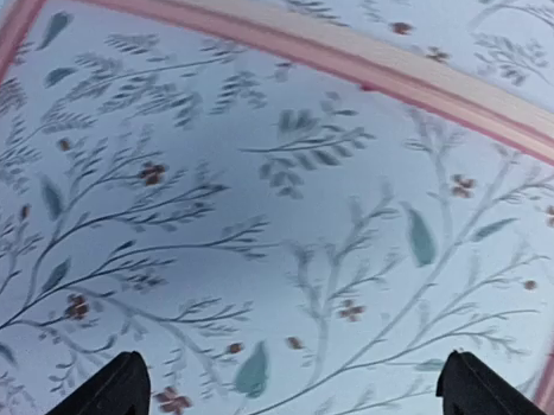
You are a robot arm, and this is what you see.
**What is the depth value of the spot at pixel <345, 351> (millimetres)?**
Approximately 196 millimetres.

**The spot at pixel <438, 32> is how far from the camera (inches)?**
Roughly 8.1 inches.

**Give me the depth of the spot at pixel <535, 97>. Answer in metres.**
About 0.197 metres.

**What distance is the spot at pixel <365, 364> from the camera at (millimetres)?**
The camera is 195 millimetres from the spot at pixel <365, 364>.

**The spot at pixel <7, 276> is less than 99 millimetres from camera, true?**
No.

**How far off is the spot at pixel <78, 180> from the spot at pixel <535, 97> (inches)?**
Around 10.8 inches, point to point.

